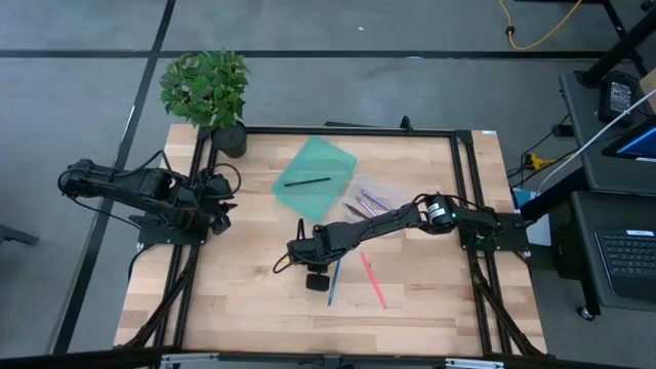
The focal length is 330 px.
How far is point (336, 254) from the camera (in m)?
0.770
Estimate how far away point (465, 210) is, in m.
0.822
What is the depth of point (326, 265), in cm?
92.9
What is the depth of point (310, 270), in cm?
93.0
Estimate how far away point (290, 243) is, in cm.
82.5
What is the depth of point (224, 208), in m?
0.860
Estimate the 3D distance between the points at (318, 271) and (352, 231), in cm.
21.6
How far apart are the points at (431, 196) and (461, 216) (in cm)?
10.7
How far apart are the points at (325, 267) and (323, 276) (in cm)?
3.2
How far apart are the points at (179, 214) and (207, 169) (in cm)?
15.7
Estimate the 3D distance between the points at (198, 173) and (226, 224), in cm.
17.3
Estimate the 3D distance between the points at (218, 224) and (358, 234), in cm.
35.4
